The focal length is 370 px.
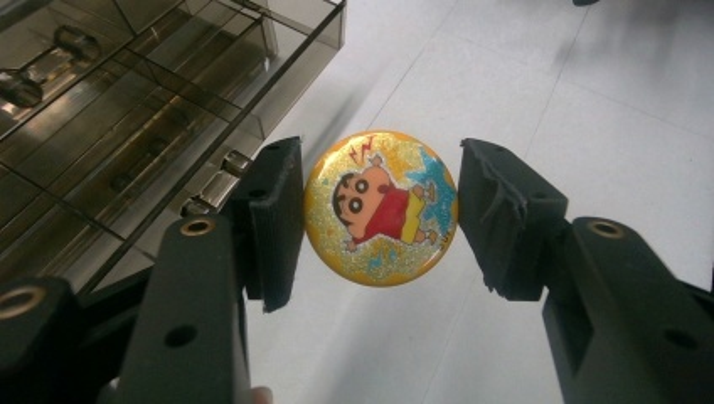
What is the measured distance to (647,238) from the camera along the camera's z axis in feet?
0.649

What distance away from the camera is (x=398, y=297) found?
0.584 feet

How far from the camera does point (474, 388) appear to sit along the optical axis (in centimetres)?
16.1

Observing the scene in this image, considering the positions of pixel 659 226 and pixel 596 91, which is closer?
pixel 659 226

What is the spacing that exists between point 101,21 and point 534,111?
0.234 metres

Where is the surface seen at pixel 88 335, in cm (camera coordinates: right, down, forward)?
(-4.7, 2.3, 6.3)

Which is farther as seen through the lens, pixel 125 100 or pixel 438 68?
pixel 438 68

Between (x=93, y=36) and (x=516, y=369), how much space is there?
0.225 meters

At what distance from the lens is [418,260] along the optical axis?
0.305ft

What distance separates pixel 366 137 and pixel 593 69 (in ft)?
0.799

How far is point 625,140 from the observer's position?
229 mm

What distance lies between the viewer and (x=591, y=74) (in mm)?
254

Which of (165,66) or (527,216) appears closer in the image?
(527,216)

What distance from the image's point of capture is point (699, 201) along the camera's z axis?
0.211m

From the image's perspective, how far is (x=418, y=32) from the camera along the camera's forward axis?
0.265 metres

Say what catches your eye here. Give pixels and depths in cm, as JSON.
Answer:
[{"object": "badge", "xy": [381, 207], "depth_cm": 9.2}, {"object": "box", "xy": [127, 127], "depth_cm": 17.9}]

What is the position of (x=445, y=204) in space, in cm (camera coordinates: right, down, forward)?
(2.3, 0.1, 9.5)

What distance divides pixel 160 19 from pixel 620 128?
269 mm
